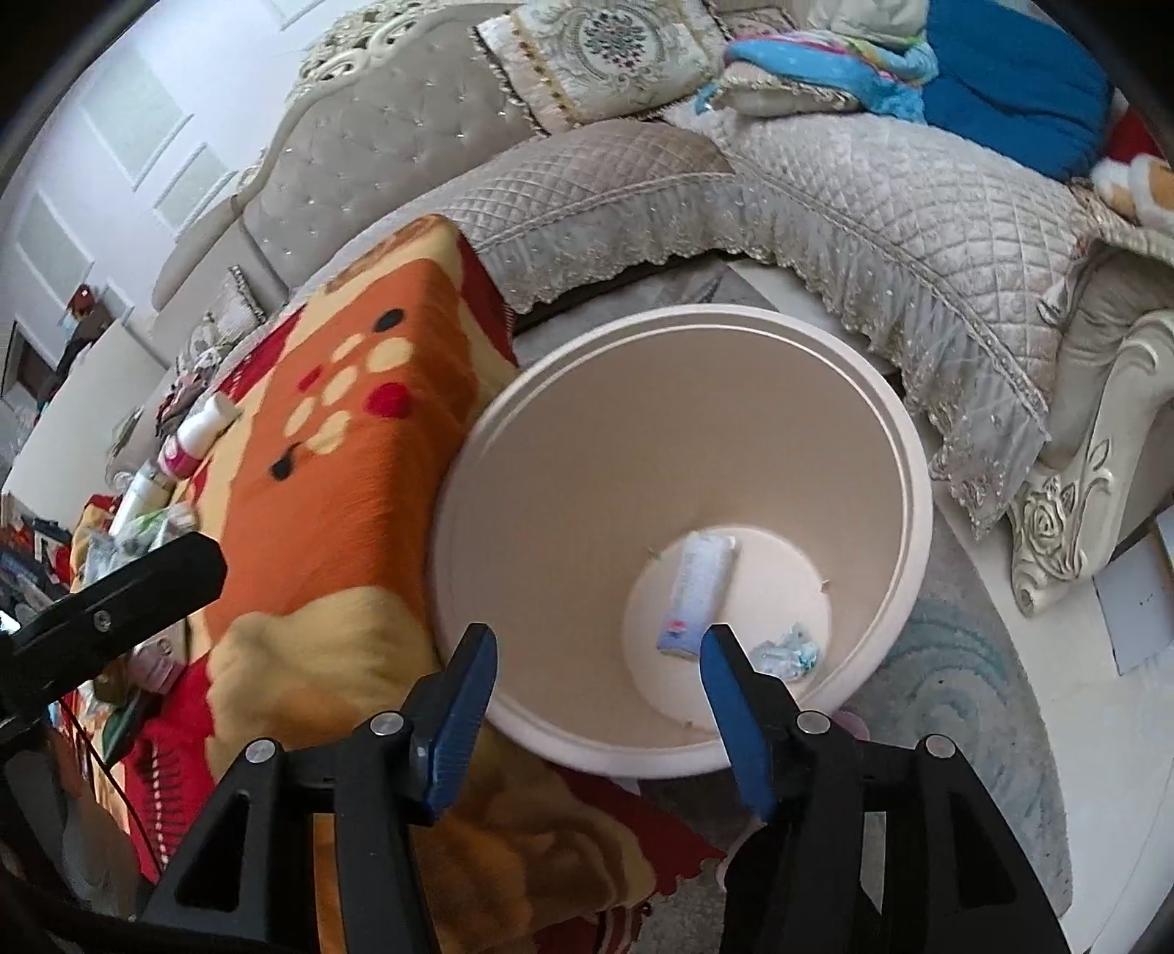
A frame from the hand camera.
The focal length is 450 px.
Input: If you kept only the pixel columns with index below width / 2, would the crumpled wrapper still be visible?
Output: no
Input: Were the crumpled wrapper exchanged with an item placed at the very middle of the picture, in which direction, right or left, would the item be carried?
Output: right
